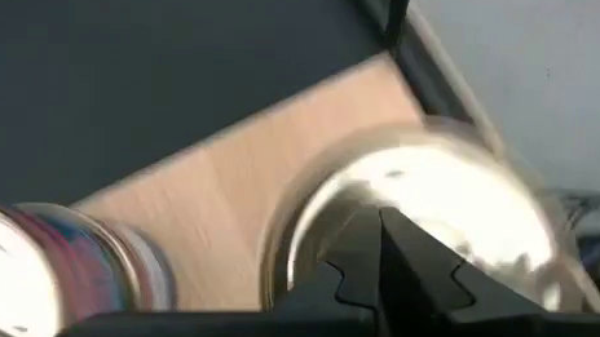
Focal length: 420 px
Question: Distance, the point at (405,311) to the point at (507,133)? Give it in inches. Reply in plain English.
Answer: That's roughly 42.9 in.

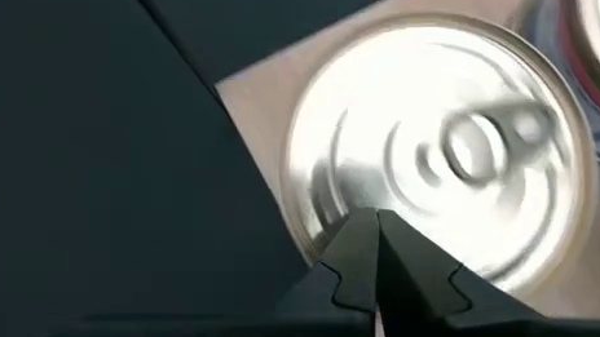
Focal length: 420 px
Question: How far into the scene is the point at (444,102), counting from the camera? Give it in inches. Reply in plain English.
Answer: 4.2 in.

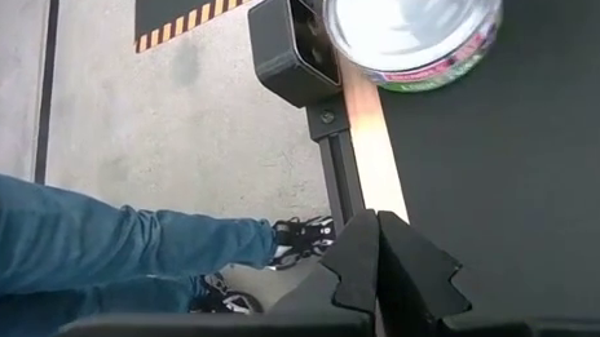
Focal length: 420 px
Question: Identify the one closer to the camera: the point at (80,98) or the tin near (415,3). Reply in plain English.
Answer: I'd say the tin near (415,3).

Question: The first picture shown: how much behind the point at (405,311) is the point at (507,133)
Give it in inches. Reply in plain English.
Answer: 37.6 in, approximately.

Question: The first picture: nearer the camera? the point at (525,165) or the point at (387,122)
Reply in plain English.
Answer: Pretty sure it's the point at (387,122).

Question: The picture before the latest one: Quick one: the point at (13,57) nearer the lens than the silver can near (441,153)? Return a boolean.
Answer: false

